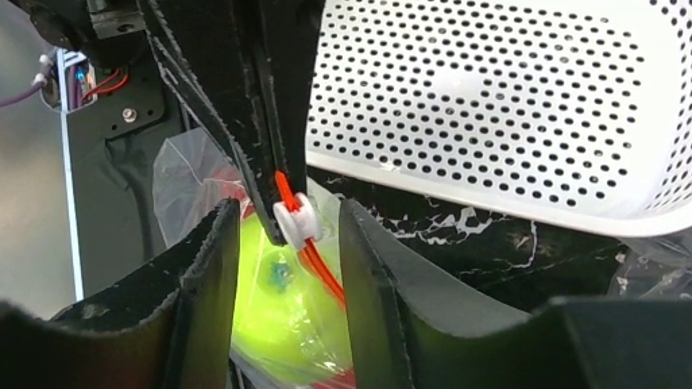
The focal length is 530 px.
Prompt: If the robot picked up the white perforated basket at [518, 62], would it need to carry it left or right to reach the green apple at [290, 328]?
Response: left

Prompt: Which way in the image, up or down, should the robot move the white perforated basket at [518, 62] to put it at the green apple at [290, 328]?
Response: down

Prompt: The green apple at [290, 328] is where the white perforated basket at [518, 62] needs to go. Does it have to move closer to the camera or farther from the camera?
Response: closer

